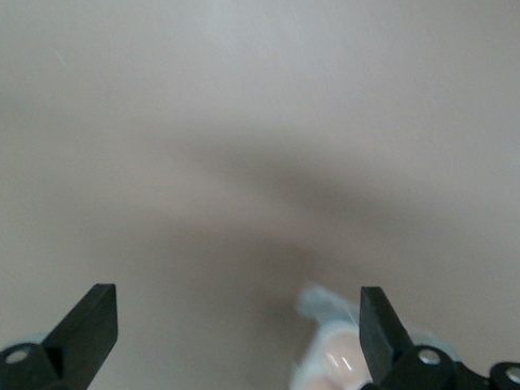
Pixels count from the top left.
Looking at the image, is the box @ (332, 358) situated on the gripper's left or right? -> right
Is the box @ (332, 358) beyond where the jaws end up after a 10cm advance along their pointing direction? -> yes
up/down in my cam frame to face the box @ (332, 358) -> down
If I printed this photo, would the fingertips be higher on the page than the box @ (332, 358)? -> yes
